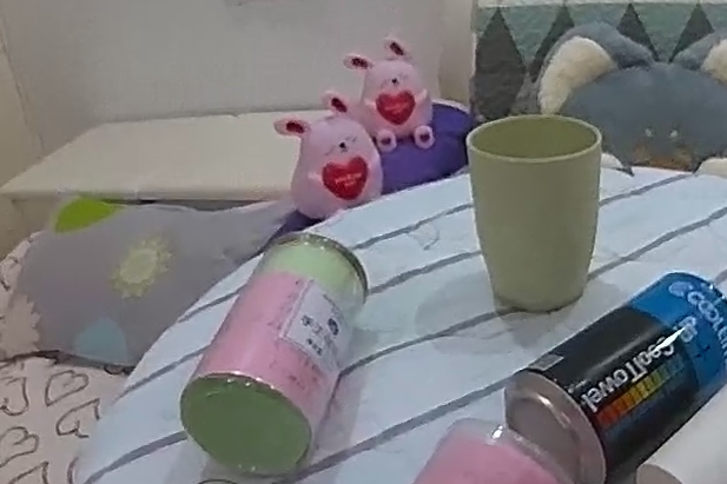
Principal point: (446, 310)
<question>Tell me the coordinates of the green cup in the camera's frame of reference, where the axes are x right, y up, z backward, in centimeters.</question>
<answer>5.4, 4.7, -40.8</answer>
